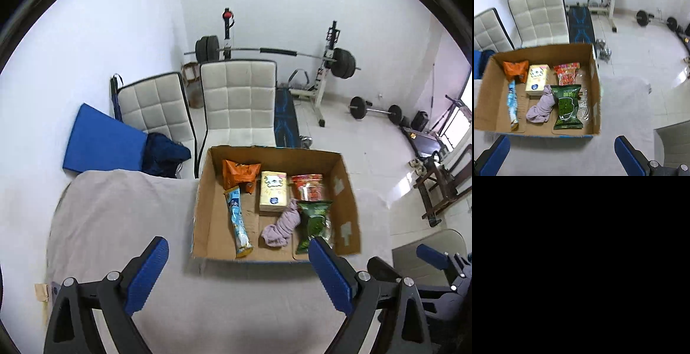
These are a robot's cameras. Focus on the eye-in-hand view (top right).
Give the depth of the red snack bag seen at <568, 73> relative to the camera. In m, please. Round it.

0.39 meters.

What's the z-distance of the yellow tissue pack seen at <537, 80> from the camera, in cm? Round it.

Looks like 37 centimeters.

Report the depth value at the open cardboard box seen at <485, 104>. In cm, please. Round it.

30 centimeters or so.

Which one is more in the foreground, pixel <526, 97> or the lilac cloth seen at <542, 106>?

The lilac cloth seen at <542, 106> is in front.

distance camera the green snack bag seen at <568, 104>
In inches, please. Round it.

Estimated at 13 inches.

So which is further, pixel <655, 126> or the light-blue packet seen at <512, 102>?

Pixel <655, 126> is deeper.

